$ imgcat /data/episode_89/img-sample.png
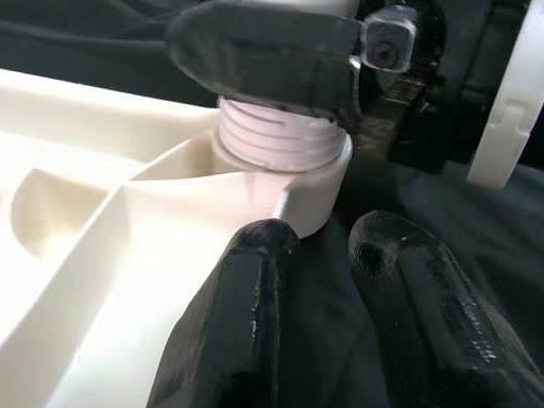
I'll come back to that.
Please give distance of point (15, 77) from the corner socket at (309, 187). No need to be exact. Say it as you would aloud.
Eleven centimetres

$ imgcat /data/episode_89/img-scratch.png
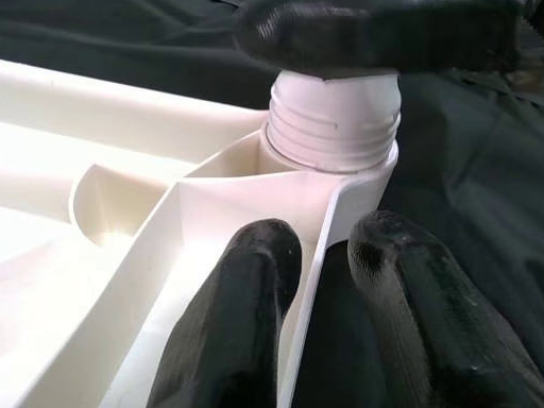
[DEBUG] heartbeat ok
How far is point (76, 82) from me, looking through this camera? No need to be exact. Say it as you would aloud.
Eighteen centimetres

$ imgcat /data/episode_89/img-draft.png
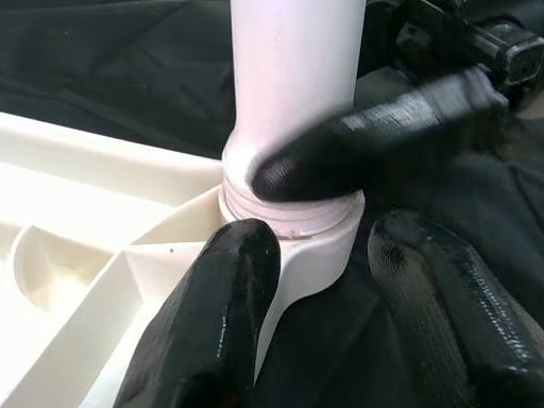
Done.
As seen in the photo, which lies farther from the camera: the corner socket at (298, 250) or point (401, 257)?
The corner socket at (298, 250)

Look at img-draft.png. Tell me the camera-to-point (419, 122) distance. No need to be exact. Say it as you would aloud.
Eleven centimetres

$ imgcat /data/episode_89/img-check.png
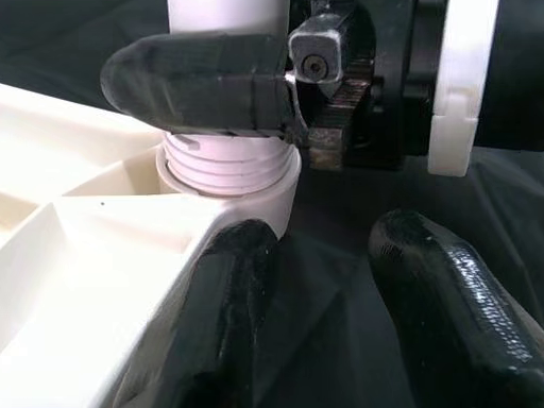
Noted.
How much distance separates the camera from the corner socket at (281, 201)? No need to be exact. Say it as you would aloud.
Fourteen centimetres

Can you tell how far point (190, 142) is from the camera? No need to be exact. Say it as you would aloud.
Twelve centimetres

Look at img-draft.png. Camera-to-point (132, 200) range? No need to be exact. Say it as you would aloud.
Nineteen centimetres

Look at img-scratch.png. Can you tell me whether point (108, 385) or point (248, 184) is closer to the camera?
Point (108, 385)

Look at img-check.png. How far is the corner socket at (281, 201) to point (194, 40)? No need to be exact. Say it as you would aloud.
Six centimetres

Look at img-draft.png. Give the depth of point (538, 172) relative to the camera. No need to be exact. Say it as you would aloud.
Twenty-five centimetres

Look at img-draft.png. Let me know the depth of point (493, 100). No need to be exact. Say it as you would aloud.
Eleven centimetres

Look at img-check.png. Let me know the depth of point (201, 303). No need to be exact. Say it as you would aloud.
Seven centimetres

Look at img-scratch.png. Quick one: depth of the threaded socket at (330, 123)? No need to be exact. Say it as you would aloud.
Fifteen centimetres

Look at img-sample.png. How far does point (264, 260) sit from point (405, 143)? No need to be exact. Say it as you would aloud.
Five centimetres

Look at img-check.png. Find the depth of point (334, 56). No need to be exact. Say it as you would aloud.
Nine centimetres

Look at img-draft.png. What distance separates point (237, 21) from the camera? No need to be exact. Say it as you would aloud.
Twelve centimetres

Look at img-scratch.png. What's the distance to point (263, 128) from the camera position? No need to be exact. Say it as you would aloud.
Eighteen centimetres

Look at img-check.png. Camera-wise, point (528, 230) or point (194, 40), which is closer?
Point (194, 40)

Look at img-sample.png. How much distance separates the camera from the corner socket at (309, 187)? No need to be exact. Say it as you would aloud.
Fourteen centimetres

